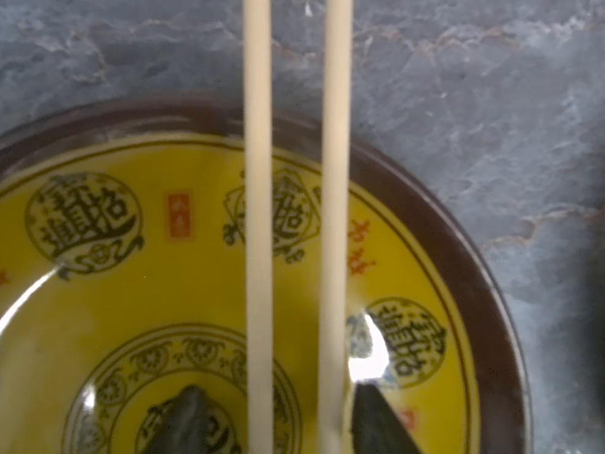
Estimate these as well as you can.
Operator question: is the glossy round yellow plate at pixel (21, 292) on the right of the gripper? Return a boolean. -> False
